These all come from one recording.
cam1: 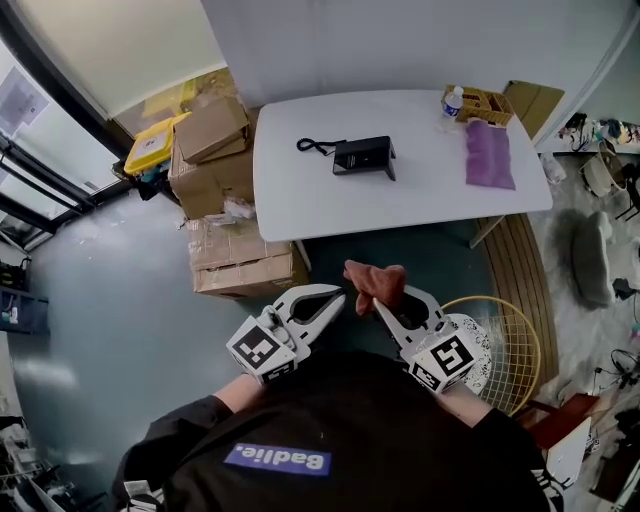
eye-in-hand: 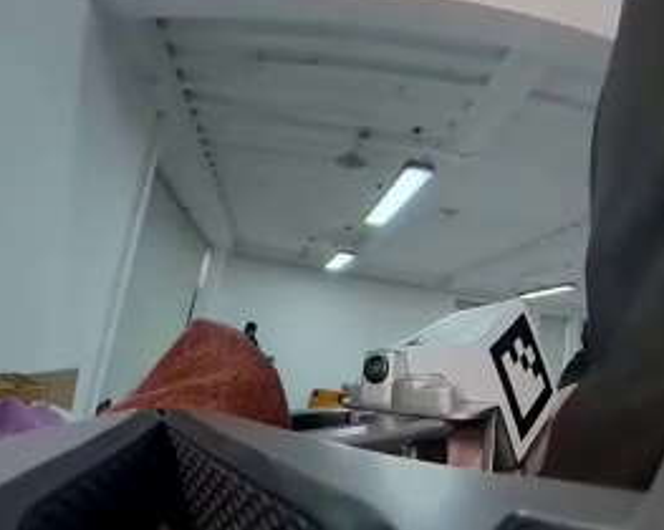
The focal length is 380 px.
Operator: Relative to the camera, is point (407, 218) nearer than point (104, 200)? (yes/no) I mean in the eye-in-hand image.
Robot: No
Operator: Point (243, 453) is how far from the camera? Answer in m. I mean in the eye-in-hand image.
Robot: I'd say 0.09 metres.
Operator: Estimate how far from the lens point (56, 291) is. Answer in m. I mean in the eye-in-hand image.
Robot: It's 1.31 metres away.
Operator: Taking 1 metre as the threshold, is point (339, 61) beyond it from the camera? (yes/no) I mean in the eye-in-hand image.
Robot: Yes
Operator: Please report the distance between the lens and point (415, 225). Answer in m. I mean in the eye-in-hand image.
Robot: The camera is 3.85 metres from point (415, 225).
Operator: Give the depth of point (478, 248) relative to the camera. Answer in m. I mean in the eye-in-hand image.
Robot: Point (478, 248) sits about 4.20 metres away.
